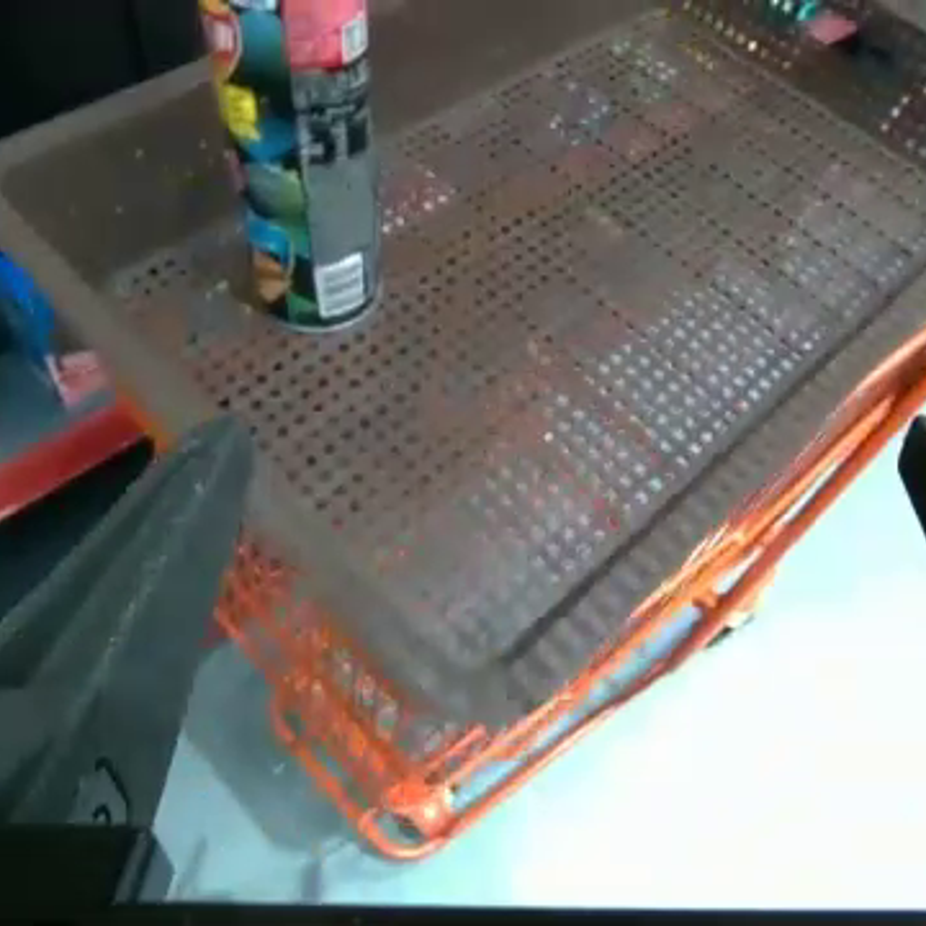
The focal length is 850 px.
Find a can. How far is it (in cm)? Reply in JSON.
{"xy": [284, 42], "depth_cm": 31.9}
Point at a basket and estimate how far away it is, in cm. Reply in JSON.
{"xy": [695, 217], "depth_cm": 53.7}
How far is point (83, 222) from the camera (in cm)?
43.2
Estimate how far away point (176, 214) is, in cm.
46.6
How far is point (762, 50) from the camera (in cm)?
63.1
